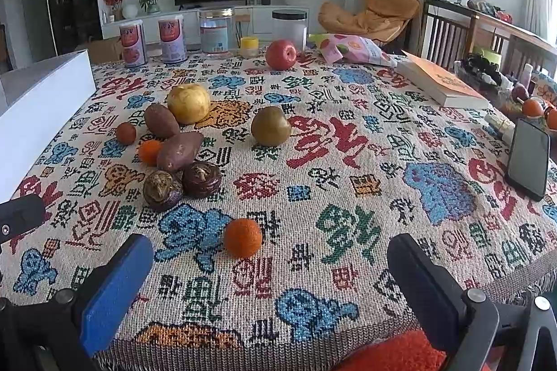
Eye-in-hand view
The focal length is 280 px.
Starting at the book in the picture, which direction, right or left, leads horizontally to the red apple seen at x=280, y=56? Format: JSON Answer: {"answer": "left"}
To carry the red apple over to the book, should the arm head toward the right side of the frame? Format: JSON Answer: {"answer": "yes"}
